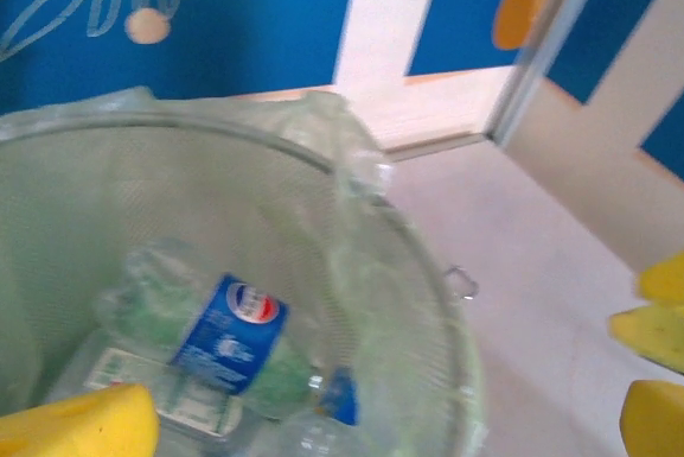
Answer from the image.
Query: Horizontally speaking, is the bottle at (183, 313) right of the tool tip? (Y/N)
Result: N
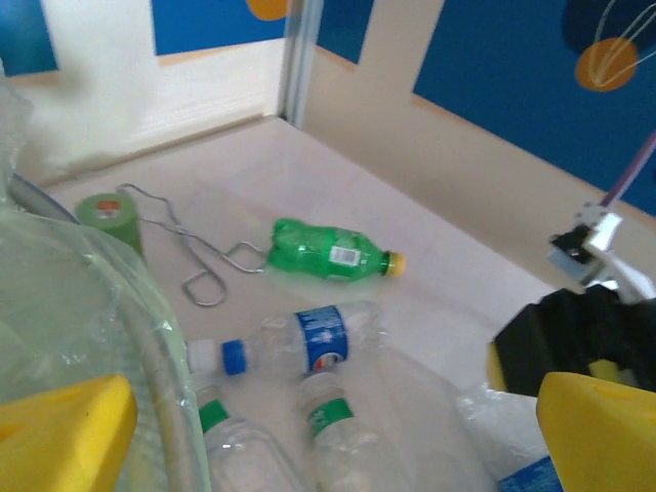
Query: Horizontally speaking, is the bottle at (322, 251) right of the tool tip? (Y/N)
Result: N
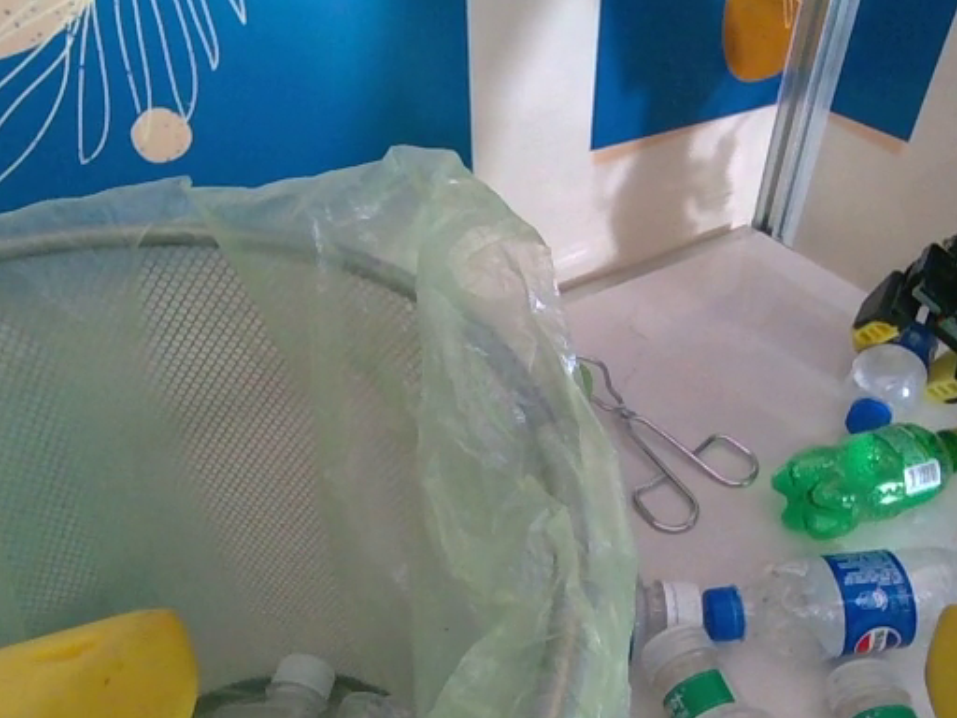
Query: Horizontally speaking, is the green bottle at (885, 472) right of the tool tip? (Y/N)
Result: Y
